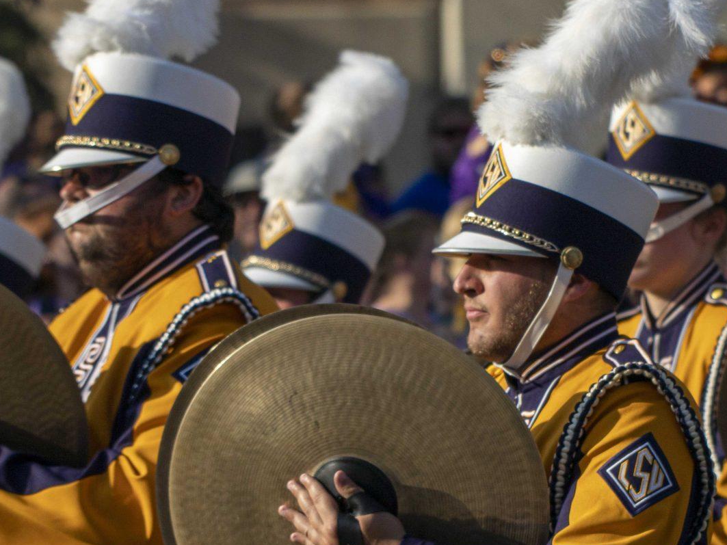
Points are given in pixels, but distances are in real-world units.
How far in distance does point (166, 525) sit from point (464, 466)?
2.54 ft

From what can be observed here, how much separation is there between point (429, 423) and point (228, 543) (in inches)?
21.1

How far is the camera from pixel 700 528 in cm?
721

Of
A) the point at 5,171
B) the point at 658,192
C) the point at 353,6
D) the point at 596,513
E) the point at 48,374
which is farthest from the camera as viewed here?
the point at 353,6

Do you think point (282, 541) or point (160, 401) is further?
point (160, 401)

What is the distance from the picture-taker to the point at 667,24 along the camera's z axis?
25.4 ft

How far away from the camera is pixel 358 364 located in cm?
683

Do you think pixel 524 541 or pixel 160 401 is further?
pixel 160 401

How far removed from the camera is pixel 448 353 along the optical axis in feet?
22.0

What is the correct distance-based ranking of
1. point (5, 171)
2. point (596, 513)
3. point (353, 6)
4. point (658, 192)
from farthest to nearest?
point (353, 6), point (5, 171), point (658, 192), point (596, 513)

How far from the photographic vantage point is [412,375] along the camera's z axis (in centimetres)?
677

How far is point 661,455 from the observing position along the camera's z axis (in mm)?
6869

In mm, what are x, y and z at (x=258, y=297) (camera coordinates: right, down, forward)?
(-239, 56, 9429)

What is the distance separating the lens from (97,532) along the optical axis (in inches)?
326

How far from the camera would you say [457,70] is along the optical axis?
40.4 meters

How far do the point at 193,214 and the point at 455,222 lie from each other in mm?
6607

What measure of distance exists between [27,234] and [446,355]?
637 centimetres

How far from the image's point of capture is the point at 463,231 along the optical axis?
7.46 metres

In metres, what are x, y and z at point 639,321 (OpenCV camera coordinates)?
(0.70, 0.12, 10.46)

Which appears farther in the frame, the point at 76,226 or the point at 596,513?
the point at 76,226

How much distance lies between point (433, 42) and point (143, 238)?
1419 inches

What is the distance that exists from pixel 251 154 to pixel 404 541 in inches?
706

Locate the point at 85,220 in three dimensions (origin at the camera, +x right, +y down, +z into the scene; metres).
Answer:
(-0.62, -0.12, 9.22)
